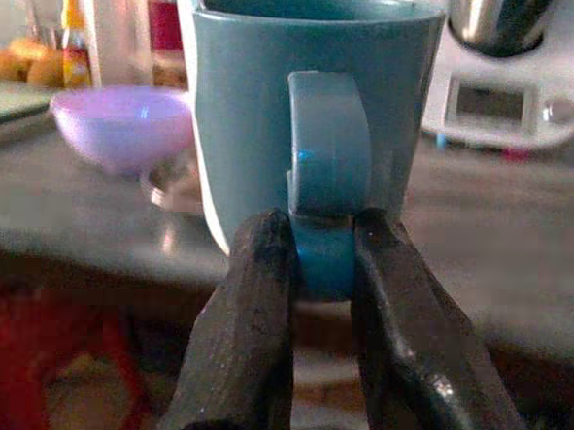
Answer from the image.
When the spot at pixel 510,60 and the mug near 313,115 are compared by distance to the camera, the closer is the mug near 313,115.
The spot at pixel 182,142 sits 37.7 centimetres from the camera.
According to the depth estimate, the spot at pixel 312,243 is 8.5 centimetres from the camera.
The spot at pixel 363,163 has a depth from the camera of 8.1 centimetres.
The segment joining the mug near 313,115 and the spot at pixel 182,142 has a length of 31.5 centimetres.
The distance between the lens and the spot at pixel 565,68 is 53.4 centimetres.
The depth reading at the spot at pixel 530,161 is 50.2 centimetres.
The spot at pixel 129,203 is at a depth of 33.4 centimetres.
